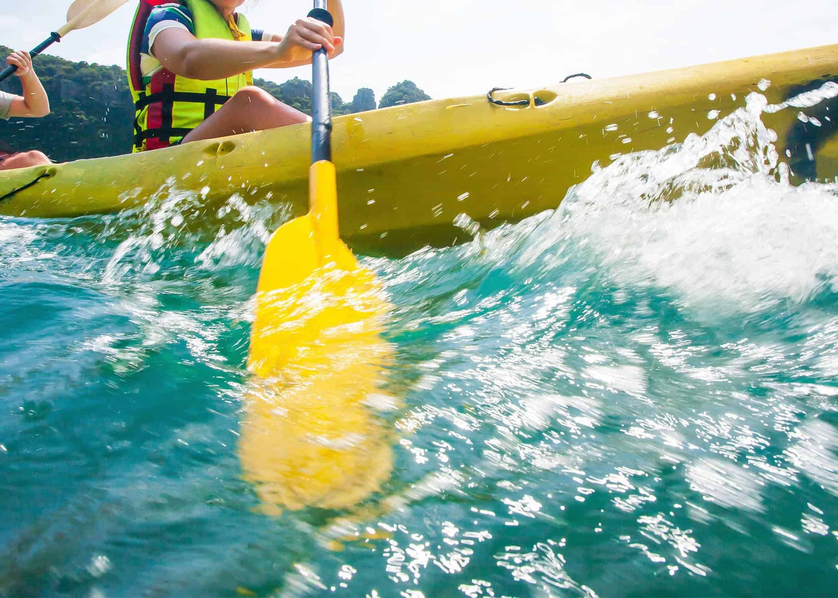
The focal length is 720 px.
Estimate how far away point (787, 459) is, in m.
0.802
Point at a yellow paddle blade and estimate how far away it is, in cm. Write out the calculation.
Location: (317, 368)
Edges: (314, 504), (317, 165)
Apparent span = sqrt((317 - 314)^2 + (504 - 165)^2) = 339 px
True span: about 47.0 cm
Distance = focal length * true span / apparent span = 720 * 47.0 / 339 = 99.8 cm
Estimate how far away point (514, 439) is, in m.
0.843
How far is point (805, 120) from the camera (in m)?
1.414
